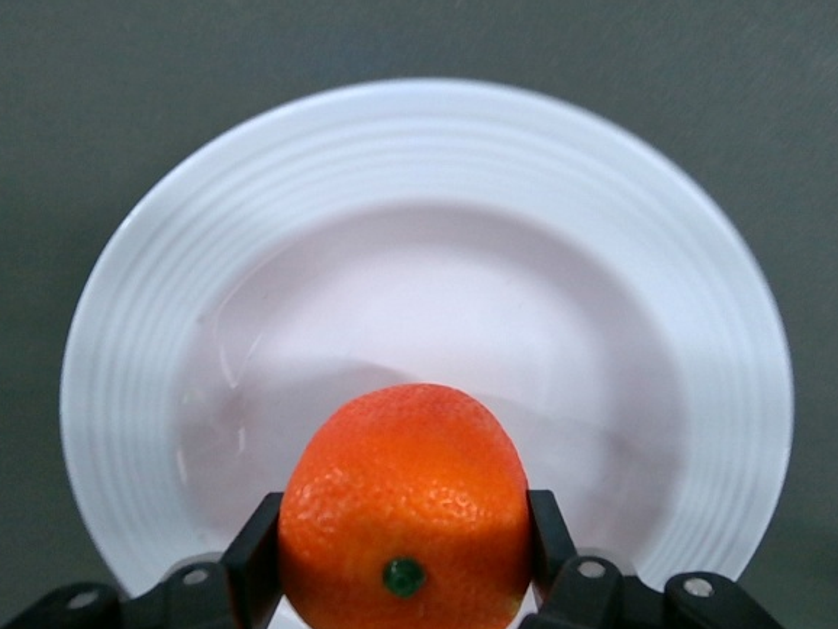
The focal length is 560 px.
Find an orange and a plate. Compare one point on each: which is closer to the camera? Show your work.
Orange: at (405, 554), depth ≈ 11.9 cm
Plate: at (469, 235), depth ≈ 17.8 cm
Comparison: 11.9 < 17.8
Closer: orange
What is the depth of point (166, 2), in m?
0.16
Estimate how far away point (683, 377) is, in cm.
17.9
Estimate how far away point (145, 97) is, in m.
0.17
